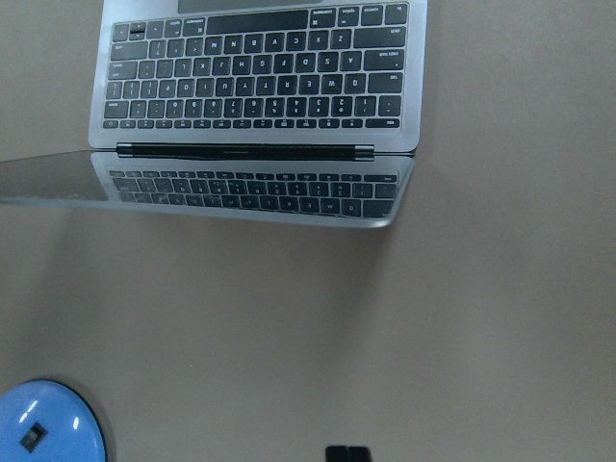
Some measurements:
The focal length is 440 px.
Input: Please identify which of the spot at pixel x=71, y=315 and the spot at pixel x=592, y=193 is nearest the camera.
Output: The spot at pixel x=592, y=193
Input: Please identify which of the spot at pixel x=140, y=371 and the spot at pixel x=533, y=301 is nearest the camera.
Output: The spot at pixel x=533, y=301
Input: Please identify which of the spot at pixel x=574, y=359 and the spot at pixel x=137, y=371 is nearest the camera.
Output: The spot at pixel x=574, y=359
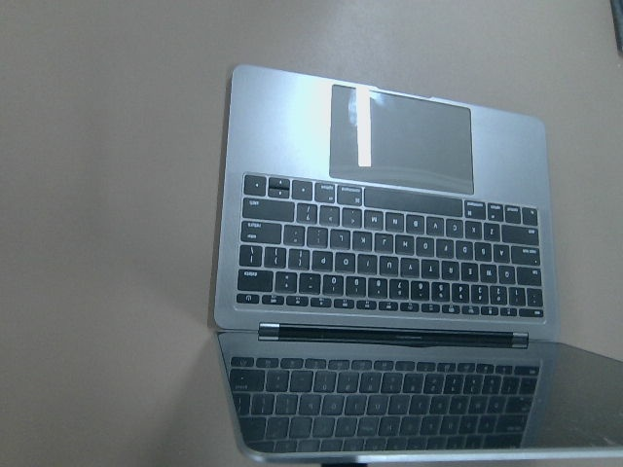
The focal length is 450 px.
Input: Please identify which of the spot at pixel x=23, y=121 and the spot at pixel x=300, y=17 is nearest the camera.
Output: The spot at pixel x=23, y=121
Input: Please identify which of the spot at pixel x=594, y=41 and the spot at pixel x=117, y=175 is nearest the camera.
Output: The spot at pixel x=117, y=175
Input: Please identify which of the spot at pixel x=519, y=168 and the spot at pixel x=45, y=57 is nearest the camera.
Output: The spot at pixel x=45, y=57
